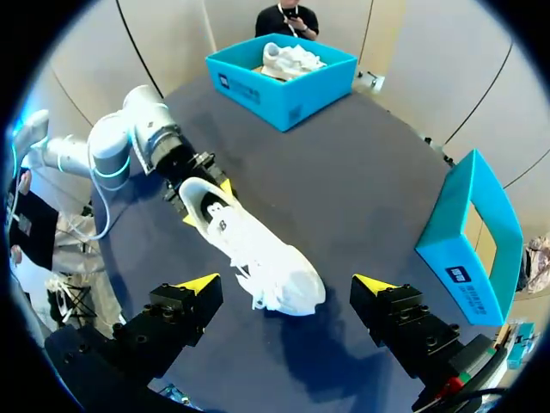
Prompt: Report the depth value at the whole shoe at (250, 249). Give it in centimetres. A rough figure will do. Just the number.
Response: 24

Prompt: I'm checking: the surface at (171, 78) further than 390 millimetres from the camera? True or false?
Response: true

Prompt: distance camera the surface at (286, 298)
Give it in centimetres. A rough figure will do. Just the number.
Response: 24

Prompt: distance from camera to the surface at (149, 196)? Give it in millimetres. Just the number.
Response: 373

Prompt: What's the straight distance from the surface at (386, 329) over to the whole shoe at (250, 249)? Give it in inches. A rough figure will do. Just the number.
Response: 8

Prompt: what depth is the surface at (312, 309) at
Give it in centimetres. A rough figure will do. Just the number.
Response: 24

